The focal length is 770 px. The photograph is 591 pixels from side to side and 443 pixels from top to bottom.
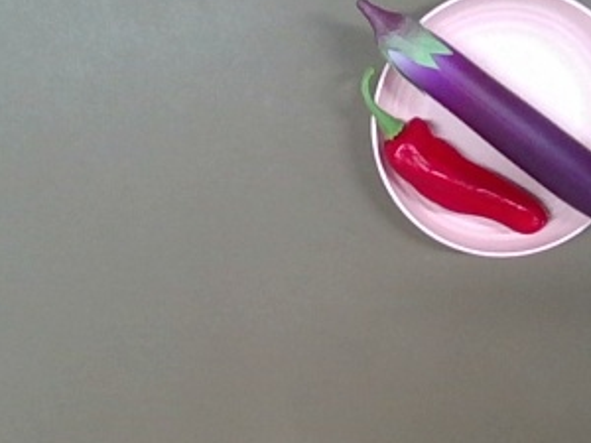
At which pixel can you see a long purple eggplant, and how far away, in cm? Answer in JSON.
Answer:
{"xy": [517, 125], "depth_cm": 52.4}

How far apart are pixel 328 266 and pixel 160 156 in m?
0.159

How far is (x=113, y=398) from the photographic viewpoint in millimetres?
655

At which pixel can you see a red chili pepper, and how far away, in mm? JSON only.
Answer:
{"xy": [467, 184], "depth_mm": 553}

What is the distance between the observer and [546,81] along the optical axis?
0.569 metres

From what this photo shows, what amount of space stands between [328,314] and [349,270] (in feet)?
0.134

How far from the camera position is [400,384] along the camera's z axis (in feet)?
2.064

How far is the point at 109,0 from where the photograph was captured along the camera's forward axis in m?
0.594

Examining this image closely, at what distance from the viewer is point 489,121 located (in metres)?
0.528

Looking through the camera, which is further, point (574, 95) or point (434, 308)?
point (434, 308)

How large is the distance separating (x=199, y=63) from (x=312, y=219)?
0.148 m

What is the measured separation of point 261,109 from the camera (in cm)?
59.9

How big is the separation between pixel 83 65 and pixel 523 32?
33.6cm

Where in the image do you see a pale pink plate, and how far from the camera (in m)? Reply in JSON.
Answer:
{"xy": [556, 56], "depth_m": 0.564}

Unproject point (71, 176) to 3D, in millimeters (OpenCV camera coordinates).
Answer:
(-177, -36, 622)

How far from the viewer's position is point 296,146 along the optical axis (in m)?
0.602

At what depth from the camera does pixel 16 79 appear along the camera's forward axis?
61.2 cm

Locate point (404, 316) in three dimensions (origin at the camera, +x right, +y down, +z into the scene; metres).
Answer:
(0.090, 0.078, 0.618)

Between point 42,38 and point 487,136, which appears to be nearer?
point 487,136
